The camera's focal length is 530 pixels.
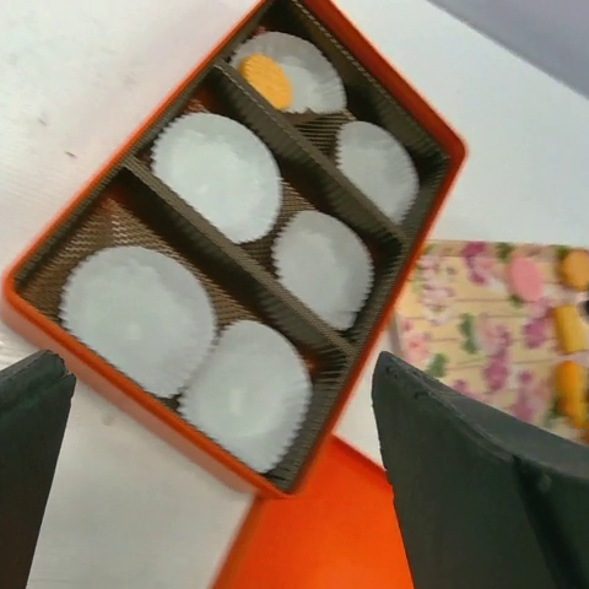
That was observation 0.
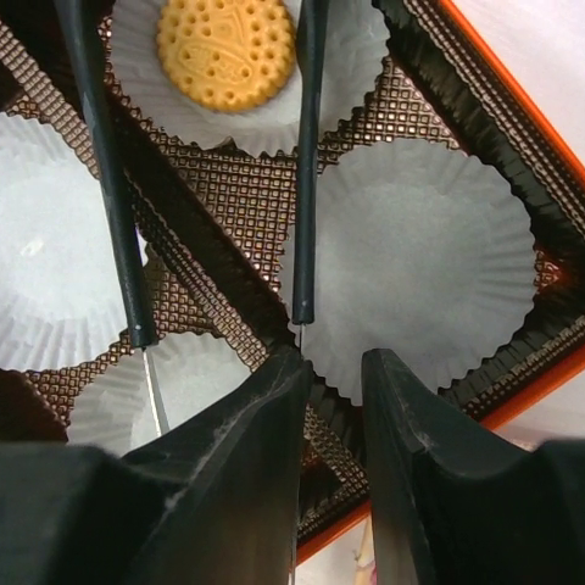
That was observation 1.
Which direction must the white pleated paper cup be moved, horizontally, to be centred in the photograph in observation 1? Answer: left
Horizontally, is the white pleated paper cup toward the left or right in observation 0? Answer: left
